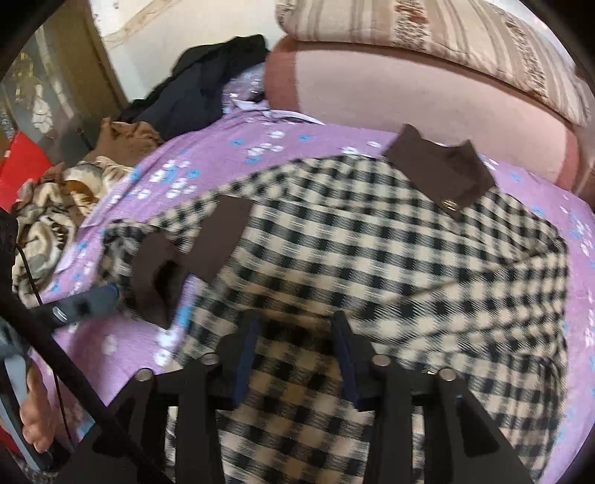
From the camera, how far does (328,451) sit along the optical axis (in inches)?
5.01

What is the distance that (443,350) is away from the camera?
6.20 inches

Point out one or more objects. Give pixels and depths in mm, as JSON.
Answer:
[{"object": "checked jacket", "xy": [372, 238], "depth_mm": 235}, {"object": "purple floral bedsheet", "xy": [223, 164], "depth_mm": 376}]

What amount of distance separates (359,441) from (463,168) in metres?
0.360

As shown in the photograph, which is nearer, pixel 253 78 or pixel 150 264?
pixel 150 264

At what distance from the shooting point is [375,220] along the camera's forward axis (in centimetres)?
24.7

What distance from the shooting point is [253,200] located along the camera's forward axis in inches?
10.27

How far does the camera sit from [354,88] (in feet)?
1.186

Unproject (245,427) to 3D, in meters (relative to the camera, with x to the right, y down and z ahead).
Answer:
(-0.041, 0.141, 0.146)

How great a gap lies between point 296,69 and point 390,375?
0.535 metres

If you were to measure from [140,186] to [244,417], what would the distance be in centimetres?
43.5

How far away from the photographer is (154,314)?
0.200 m

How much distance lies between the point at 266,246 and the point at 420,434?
231 millimetres

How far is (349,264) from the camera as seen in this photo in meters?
0.223

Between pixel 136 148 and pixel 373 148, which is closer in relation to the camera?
pixel 373 148

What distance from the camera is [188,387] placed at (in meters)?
0.060

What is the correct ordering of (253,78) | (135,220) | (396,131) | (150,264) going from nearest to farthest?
(150,264) < (135,220) < (396,131) < (253,78)

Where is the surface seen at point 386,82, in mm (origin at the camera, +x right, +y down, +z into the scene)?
(177, -333, 327)
